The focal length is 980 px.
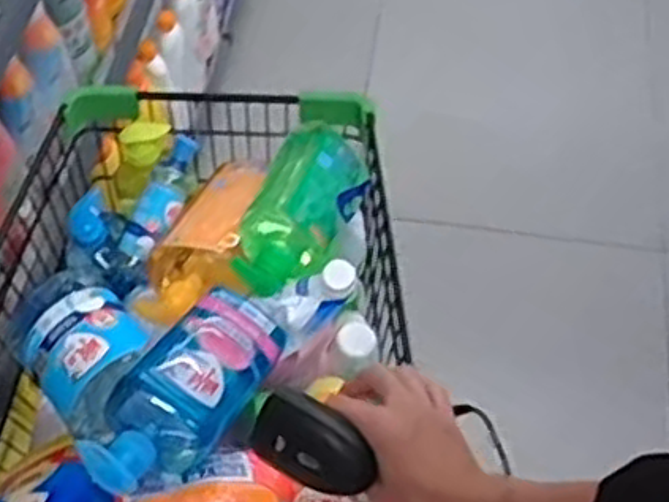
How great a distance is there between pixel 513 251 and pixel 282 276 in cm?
115.6

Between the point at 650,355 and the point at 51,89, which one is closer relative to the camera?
the point at 51,89

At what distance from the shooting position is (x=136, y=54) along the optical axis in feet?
5.591

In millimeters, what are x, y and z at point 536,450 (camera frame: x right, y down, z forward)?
(431, 427, 2145)

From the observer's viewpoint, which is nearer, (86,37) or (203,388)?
(203,388)

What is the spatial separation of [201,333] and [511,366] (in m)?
1.416

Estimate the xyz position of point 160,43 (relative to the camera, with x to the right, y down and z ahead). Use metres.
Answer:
(-0.327, -0.390, 1.823)

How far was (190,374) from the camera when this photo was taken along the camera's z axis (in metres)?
0.822

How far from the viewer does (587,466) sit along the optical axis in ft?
7.055

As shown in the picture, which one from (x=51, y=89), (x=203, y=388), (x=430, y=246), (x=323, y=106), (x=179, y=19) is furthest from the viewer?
(x=430, y=246)

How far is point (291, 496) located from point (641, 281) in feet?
4.609

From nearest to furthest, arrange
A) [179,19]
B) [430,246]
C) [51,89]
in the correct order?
[51,89], [179,19], [430,246]

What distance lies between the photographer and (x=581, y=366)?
2.139 m

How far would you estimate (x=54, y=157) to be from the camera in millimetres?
1099

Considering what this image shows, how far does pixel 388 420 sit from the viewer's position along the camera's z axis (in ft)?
2.326

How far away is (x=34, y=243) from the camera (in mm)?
1058

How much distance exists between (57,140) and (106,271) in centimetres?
15.9

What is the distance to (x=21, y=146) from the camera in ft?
4.108

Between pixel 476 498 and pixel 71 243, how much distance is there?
2.006 feet

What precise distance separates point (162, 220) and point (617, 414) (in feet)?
4.511

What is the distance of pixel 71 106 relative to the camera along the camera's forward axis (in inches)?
43.80

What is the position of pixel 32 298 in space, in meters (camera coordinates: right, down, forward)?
(-0.323, 0.051, 1.023)

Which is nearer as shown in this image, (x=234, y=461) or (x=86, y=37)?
(x=234, y=461)
